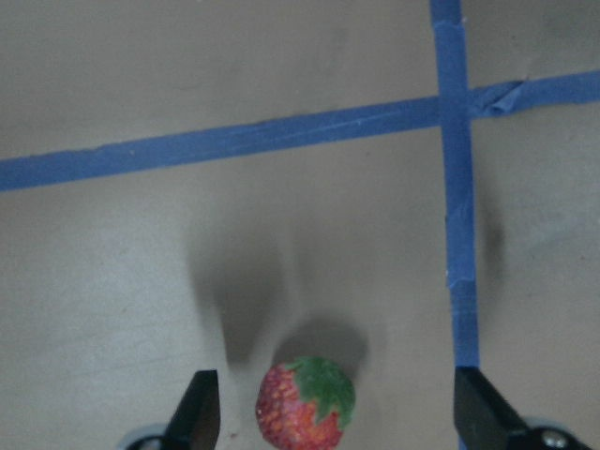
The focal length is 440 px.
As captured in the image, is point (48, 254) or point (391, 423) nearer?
point (48, 254)

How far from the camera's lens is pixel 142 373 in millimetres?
159

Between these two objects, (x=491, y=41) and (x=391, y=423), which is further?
(x=391, y=423)

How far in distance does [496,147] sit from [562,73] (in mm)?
33

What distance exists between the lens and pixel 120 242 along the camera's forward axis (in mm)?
148

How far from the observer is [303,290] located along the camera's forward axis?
15.7 cm

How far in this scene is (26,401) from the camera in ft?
0.517

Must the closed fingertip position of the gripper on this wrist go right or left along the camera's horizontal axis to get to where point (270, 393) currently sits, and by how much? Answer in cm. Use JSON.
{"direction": "left", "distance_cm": 2.2}

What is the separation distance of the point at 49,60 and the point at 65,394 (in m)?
0.116

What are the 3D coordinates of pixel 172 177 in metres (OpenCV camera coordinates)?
(-0.043, -0.016, 0.145)

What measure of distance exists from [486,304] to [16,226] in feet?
0.551

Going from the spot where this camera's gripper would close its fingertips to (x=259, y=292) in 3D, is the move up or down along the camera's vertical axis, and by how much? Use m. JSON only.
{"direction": "up", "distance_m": 0.034}

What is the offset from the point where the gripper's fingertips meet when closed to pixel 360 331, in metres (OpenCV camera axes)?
(0.010, -0.019, 0.002)

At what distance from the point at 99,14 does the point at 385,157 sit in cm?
10.1

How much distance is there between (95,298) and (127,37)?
8.8 cm

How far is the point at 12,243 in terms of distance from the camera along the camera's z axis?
0.477 ft

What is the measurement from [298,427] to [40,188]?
0.114 meters

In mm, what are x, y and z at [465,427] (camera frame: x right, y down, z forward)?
(54, 66, 142)

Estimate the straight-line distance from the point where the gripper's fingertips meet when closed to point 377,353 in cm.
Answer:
2.0

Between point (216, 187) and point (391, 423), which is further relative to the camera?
point (391, 423)

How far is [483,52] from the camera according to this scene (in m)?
0.144

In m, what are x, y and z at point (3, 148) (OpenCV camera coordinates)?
(-0.096, -0.025, 0.139)

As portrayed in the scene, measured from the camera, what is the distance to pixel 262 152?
0.477ft

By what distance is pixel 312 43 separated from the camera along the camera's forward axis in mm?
139

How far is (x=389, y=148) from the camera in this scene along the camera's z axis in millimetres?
148
